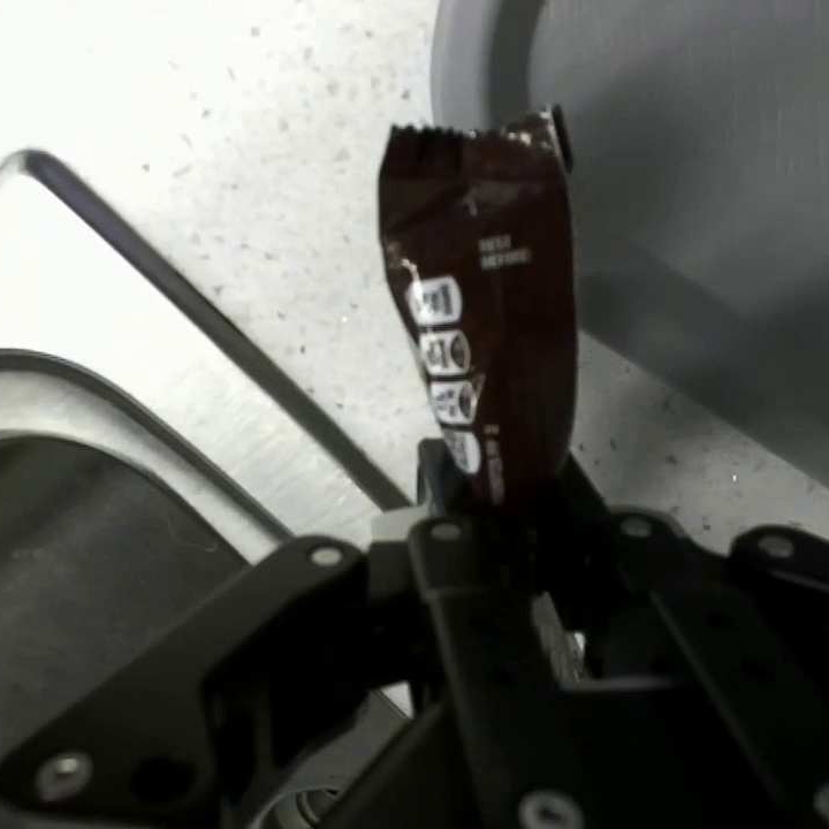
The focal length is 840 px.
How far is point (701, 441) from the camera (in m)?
0.208
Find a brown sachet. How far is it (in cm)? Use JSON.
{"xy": [474, 185], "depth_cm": 12.0}
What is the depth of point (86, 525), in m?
0.379
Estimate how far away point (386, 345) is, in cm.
20.8
